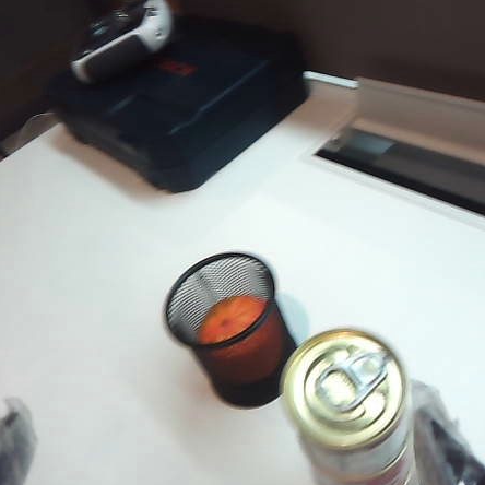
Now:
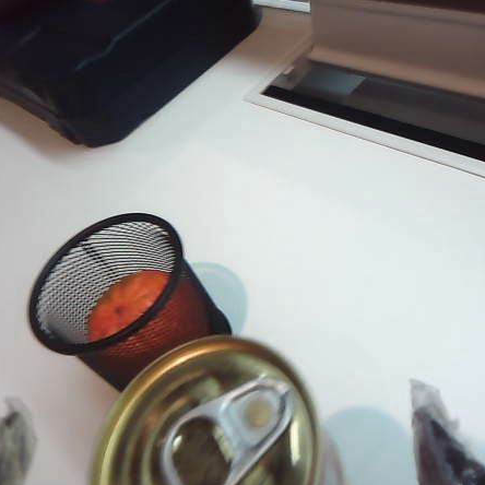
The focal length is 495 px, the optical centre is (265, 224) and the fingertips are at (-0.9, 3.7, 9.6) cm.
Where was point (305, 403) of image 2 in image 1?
[396, 363]
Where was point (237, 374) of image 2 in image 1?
[356, 348]
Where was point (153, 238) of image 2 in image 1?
[251, 272]
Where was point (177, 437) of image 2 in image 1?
[325, 378]
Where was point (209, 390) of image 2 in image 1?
[341, 356]
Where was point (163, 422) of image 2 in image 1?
[314, 371]
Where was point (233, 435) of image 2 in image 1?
[357, 377]
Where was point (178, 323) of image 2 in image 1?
[269, 335]
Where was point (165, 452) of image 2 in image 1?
[319, 385]
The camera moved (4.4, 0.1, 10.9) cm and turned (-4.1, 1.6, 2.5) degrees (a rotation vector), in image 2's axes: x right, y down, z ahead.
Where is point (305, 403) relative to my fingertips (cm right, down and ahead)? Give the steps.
Same point in image 1: (396, 363)
Lens distortion: small
With the camera's turn undone = (396, 363) rotated by (4.1, -1.6, -2.5) degrees = (384, 319)
Shift in y = 319 - 403 = -84 px
Pixels from centre = 319 - 224 = 95 px
Depth = (focal length * move down - pixels from centre * move ahead) / shift = (495 * 0.1 - 95 * 10.9) / (-84) = (49.5 - 1035.5) / (-84) = -986 / (-84) = 11.7 cm
Right of the camera = (x - centre x) * depth / focal length = (305 - 265) * 11.7 / 495 = 0.9 cm
Down from the camera = (y - centre y) * depth / focal length = (403 - 224) * 11.7 / 495 = 4.2 cm
Offset = (right, down, depth) - fingertips = (0.9, 4.2, 11.7) - (-0.9, 3.7, 9.6) = (1.8, 0.5, 2.1) cm
Between the fingers? no
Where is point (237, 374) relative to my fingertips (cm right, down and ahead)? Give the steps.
Same point in image 1: (356, 348)
Lens distortion: small
With the camera's turn undone = (356, 348) rotated by (4.1, -1.6, -2.5) degrees = (345, 307)
Shift in x = 345 - 237 = 108 px
Pixels from centre = 345 - 265 = 80 px
Depth = (focal length * move right - pixels from centre * move ahead) / shift = (495 * 4.4 - 80 * 10.9) / 108 = (2178 - 872) / 108 = 1306 / 108 = 12.1 cm
Right of the camera = (x - centre x) * depth / focal length = (237 - 265) * 12.1 / 495 = -0.7 cm
Down from the camera = (y - centre y) * depth / focal length = (374 - 224) * 12.1 / 495 = 3.7 cm
Offset = (right, down, depth) - fingertips = (-0.7, 3.7, 12.1) - (-0.9, 3.7, 9.6) = (0.2, 0.0, 2.5) cm
Between the fingers? no
